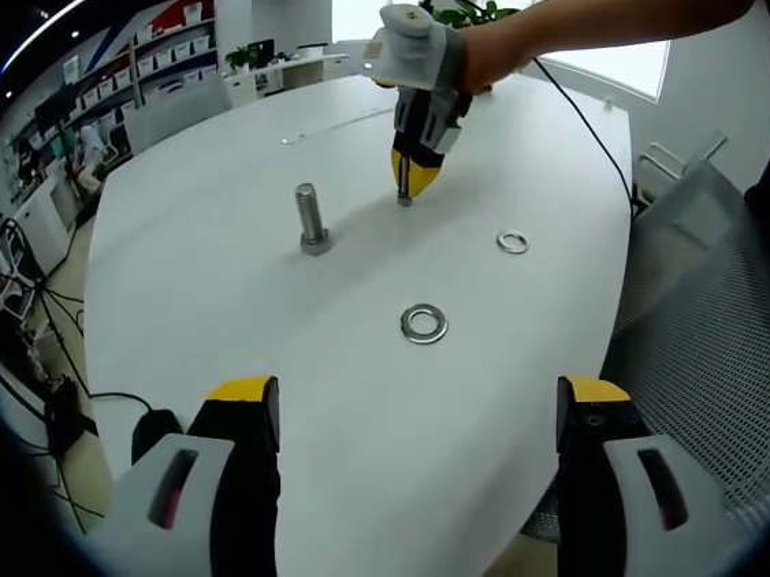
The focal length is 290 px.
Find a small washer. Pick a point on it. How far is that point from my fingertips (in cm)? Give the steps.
Where the fingertips would meet: at (417, 391), depth ≈ 11.6 cm
Small washer: at (423, 309), depth ≈ 23.1 cm
Forward = object depth - fingertip depth = 23.1 - 11.6 = 11.5 cm
Right of the fingertips ≈ 0.7 cm
Down from the fingertips ≈ -1.5 cm
Distance = √(forward² + right² + down²) = √(11.5² + 0.7² + (-1.5)²) = 11.6 cm
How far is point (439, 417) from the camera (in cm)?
16.7
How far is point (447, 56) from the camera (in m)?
0.20
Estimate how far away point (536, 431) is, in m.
0.16
